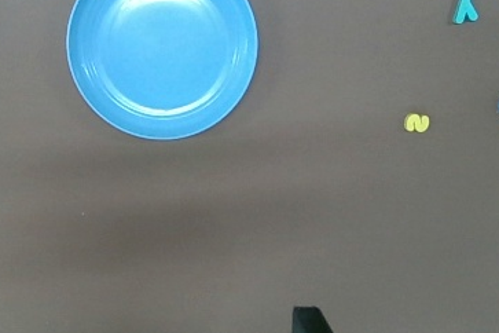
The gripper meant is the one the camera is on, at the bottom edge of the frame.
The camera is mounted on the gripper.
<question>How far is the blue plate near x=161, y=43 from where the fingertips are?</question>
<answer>It measures 426 millimetres.</answer>
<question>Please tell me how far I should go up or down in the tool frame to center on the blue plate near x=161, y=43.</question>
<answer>The gripper should go 105 millimetres up.</answer>
